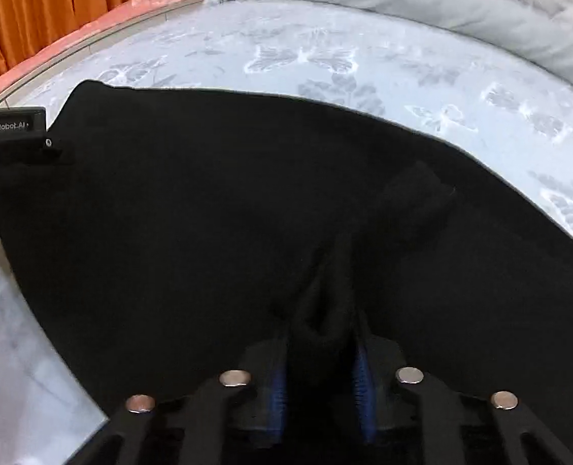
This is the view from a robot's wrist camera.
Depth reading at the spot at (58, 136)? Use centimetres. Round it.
22 centimetres from the camera.
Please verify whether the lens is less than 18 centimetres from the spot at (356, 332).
yes
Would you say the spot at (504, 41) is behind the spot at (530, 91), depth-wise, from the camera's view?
yes
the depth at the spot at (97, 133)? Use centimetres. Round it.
I'd say 21 centimetres.
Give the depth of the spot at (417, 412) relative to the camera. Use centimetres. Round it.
Around 6 centimetres.
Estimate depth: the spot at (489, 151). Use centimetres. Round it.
22 centimetres, roughly.
